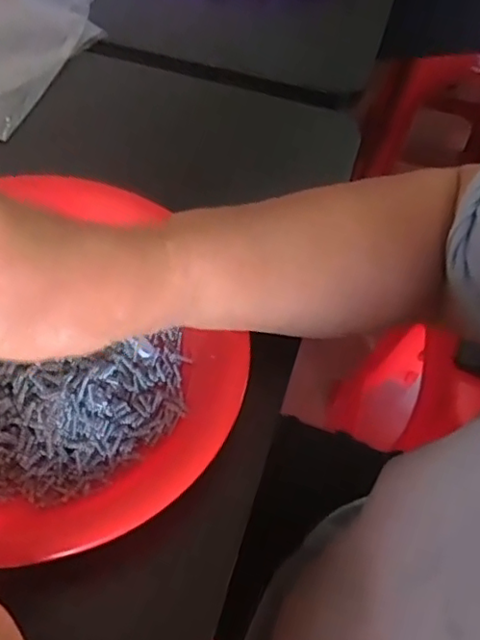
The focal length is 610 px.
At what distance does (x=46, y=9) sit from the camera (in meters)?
0.50

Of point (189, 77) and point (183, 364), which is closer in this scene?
point (183, 364)

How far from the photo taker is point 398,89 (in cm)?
144.4

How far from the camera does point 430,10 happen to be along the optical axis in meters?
1.19

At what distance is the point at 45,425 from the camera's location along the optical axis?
0.901 ft

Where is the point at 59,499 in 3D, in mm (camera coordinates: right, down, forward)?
(-84, 83, 272)

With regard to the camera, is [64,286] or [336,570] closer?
[64,286]

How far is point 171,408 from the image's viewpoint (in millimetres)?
308

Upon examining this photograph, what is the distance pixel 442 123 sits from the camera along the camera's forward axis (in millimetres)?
1625

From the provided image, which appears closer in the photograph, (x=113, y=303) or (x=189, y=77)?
(x=113, y=303)

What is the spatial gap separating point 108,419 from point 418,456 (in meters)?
0.16

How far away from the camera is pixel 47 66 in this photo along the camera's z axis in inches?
18.06

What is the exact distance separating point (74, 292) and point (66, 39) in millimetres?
361

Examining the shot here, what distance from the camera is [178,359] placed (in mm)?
328

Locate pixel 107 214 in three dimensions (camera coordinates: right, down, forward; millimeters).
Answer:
(-83, -65, 373)

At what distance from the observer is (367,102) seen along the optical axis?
1.52m

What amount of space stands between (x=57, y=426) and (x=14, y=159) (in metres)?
0.23

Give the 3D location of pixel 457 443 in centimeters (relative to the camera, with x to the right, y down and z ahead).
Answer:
(9.7, 5.6, 28.2)

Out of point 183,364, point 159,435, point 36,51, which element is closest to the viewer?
point 159,435

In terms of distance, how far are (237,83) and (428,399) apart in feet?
1.64

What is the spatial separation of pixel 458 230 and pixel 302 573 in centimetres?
23.4

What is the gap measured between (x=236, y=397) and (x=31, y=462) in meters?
0.10

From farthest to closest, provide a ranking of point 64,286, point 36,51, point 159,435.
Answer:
point 36,51 > point 159,435 > point 64,286
